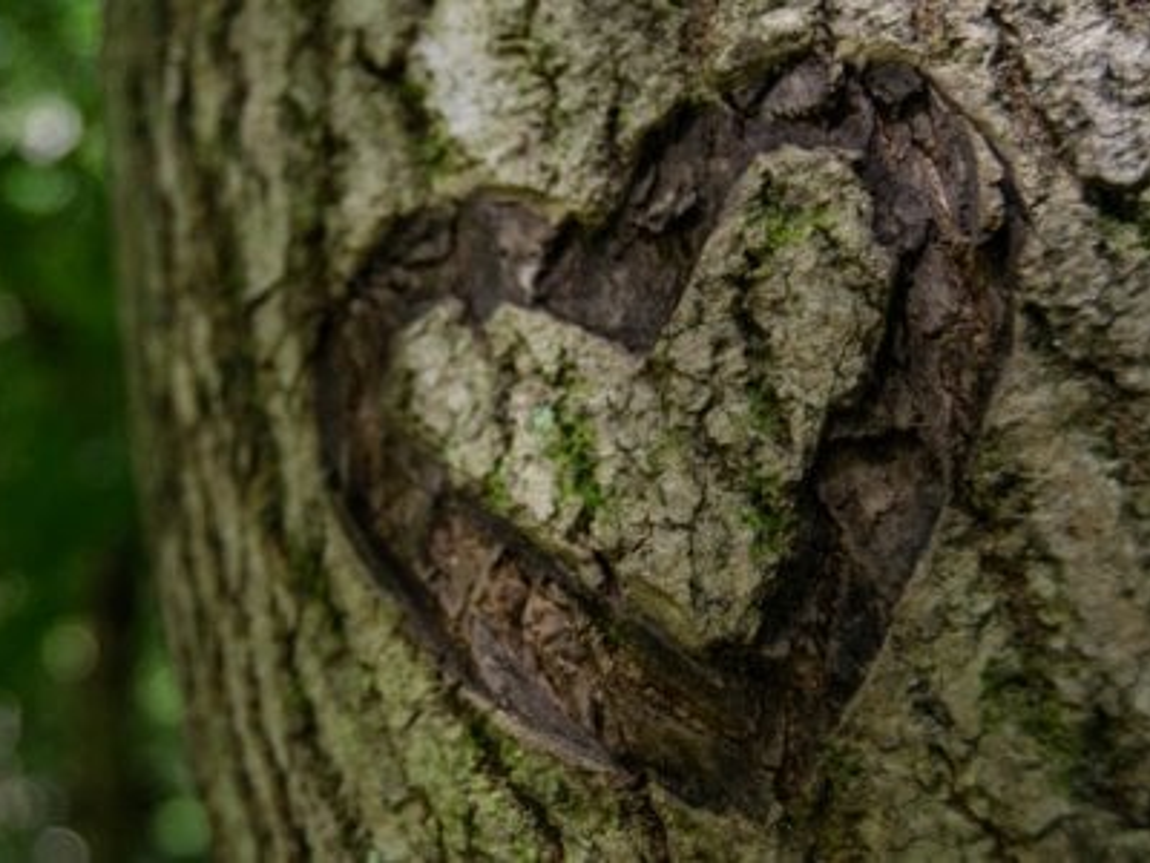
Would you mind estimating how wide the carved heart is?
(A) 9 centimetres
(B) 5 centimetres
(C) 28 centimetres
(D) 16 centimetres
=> (D)
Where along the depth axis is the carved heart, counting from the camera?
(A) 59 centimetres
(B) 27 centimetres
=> (A)
